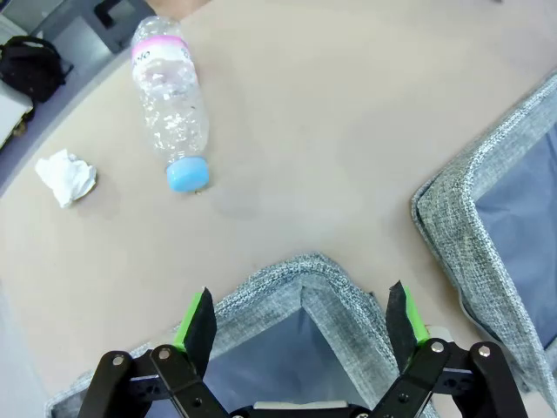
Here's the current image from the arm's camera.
- How far is the basket located at (296,271) away from the surface at (419,159)?
- I get 14.3 cm.
- Could you figure out which of the basket located at (296,271) and the surface at (533,154) is farther away?
- The surface at (533,154) is further away.
- how far away is the surface at (533,154) from the surface at (348,327)
- The distance is about 21.7 cm.
- Please report the distance between the lens and the surface at (419,159).
- Close to 23.2 cm.
